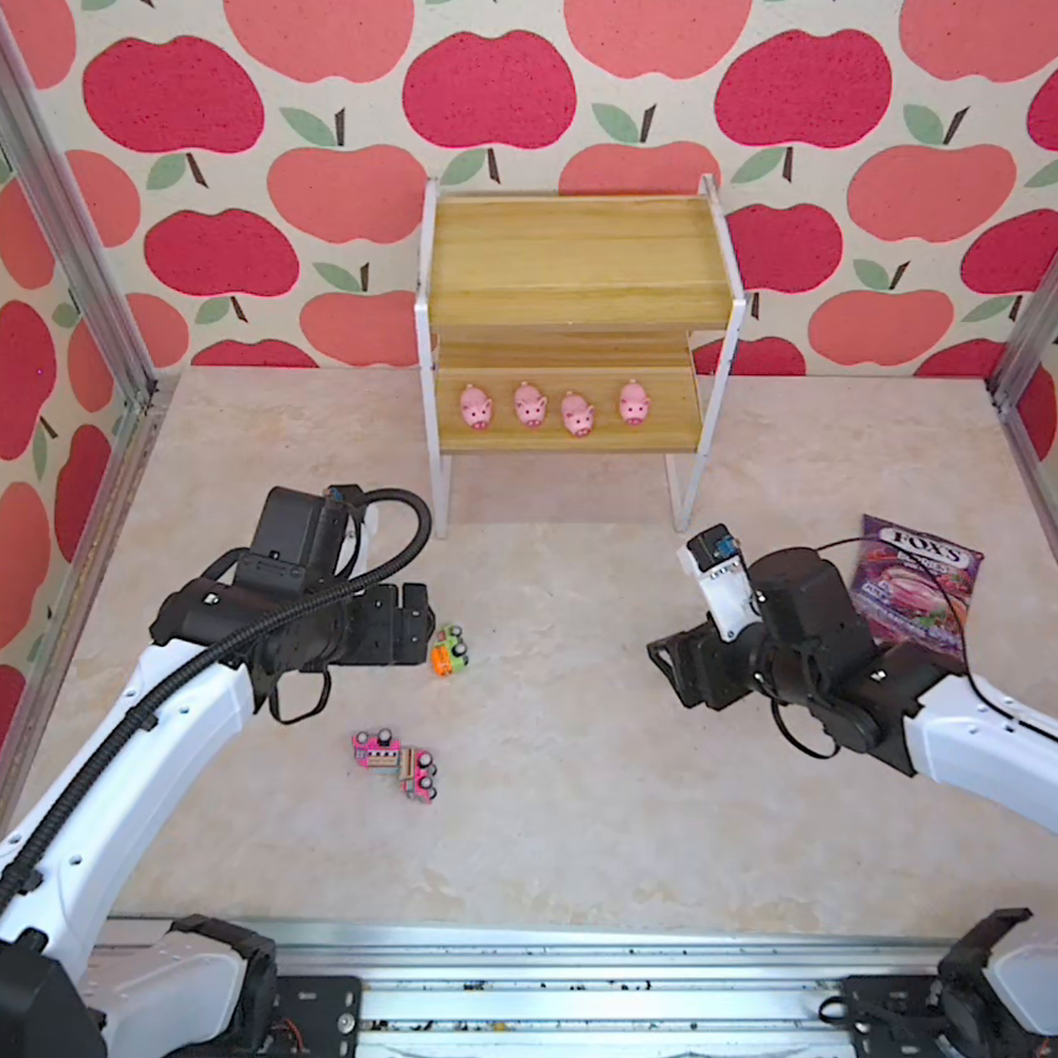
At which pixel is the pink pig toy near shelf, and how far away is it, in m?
(634, 402), 0.963 m
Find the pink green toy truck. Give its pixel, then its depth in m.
(418, 767), 0.874 m
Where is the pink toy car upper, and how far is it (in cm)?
(380, 752), 88.2 cm
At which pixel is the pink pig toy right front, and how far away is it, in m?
(529, 404), 0.959 m
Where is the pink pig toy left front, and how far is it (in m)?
(475, 406), 0.958 m
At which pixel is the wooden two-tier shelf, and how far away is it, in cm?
(585, 321), 82.3 cm
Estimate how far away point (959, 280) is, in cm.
115.9
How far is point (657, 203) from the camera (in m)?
0.931
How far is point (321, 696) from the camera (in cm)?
72.1
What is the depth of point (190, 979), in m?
0.592
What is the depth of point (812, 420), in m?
1.202
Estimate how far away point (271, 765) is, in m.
0.899
